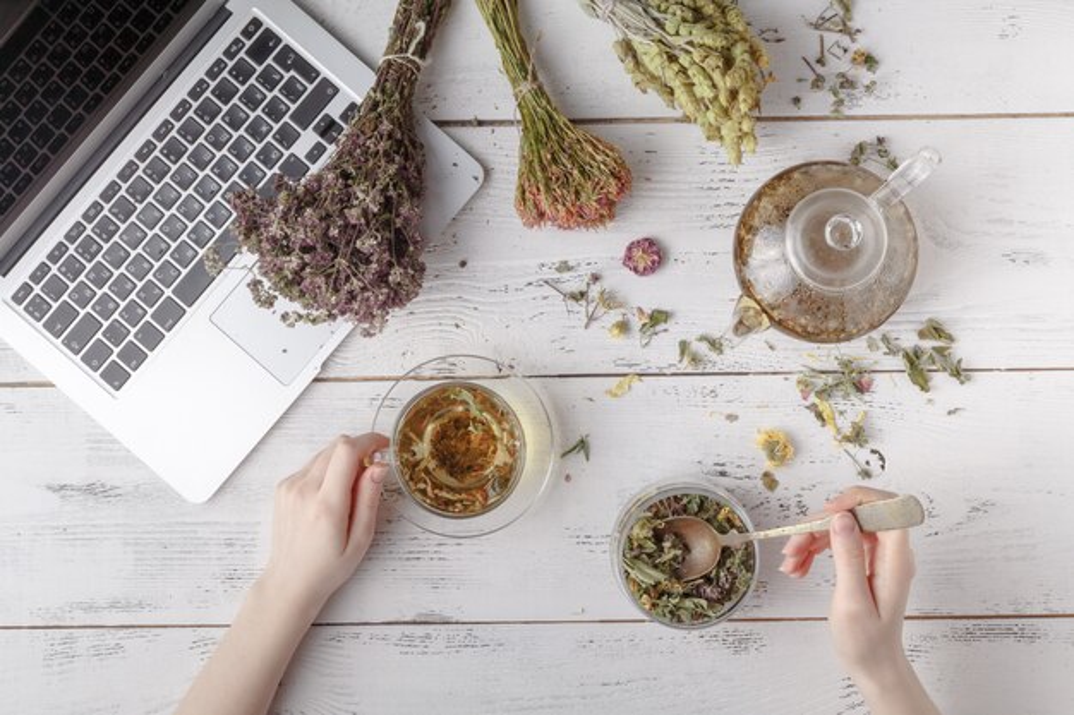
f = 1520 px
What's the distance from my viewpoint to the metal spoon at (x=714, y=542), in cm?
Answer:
Roughly 107.5 cm
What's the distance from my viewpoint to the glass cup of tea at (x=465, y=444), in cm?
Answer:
Roughly 110.4 cm
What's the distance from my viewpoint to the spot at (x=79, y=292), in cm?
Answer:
Roughly 109.1 cm
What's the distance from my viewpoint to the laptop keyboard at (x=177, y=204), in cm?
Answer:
Roughly 109.2 cm
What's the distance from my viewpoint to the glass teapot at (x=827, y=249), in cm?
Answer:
Roughly 103.4 cm
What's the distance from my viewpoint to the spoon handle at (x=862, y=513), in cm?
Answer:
Roughly 100.9 cm
